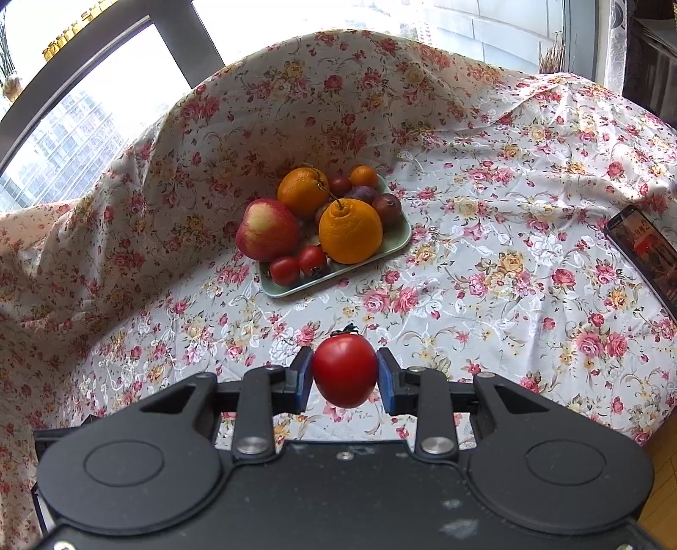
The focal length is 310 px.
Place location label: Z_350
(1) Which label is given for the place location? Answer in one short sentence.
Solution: The place location label is Z_350.
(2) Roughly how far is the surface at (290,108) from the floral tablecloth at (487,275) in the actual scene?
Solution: 304 millimetres
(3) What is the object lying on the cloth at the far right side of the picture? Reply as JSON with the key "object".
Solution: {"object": "smartphone"}
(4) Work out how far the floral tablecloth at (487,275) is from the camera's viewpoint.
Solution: 294 millimetres
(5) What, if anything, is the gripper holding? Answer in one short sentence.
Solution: The gripper is holding a red tomato between its two fingers.
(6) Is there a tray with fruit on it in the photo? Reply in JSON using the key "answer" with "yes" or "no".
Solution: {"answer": "yes"}
